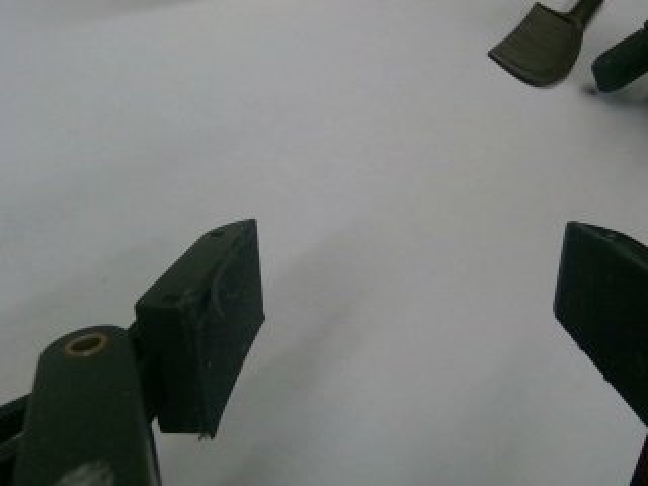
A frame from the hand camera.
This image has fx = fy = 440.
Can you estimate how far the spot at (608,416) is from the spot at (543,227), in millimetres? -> 96
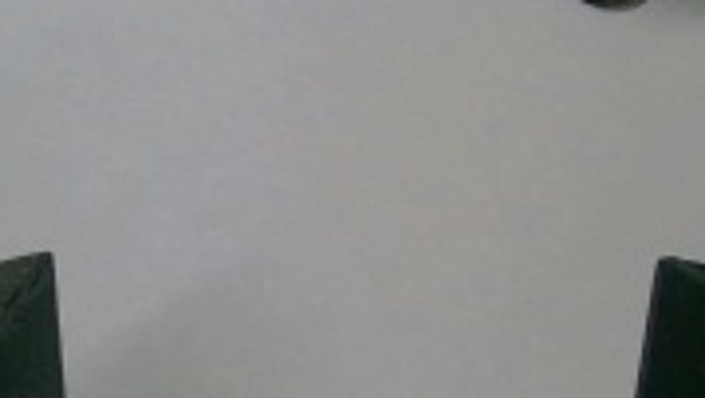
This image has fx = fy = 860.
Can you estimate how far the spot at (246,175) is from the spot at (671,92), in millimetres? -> 173
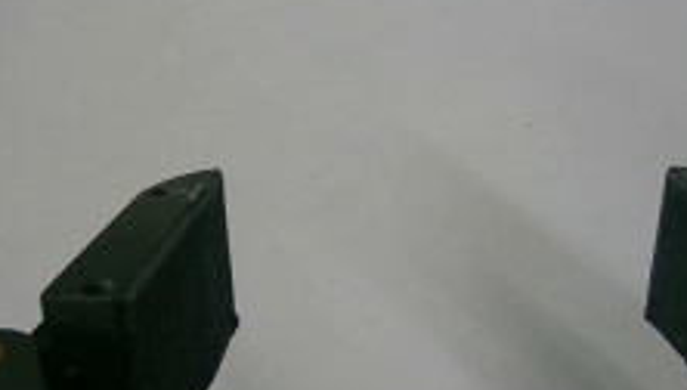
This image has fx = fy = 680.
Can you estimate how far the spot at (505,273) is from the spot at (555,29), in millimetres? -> 74
